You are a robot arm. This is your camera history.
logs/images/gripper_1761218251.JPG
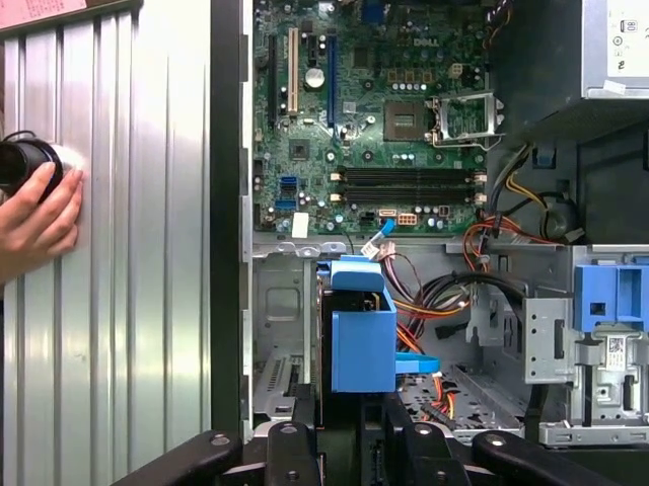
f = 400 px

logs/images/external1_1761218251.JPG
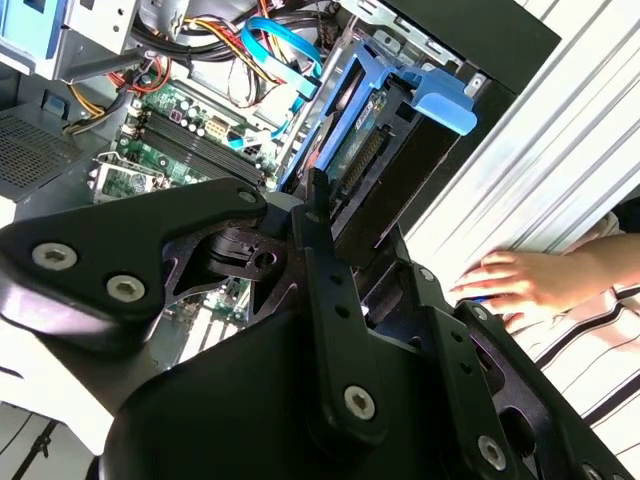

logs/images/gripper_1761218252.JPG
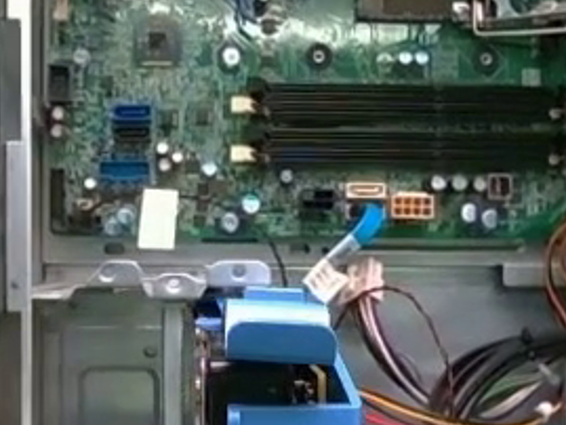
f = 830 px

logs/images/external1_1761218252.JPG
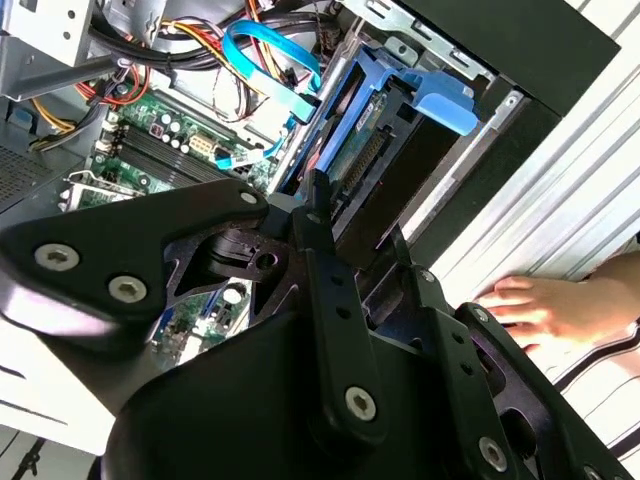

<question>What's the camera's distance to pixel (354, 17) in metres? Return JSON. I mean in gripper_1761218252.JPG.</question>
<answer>{"value_m": 0.380}</answer>
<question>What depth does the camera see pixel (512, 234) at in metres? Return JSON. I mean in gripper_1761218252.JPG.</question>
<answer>{"value_m": 0.383}</answer>
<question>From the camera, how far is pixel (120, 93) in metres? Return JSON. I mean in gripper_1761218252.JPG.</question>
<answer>{"value_m": 0.366}</answer>
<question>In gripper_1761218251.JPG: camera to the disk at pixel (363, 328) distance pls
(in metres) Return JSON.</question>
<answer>{"value_m": 0.122}</answer>
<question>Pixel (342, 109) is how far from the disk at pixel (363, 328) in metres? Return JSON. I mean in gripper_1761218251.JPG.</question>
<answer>{"value_m": 0.342}</answer>
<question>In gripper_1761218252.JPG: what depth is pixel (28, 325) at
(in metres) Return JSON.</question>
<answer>{"value_m": 0.212}</answer>
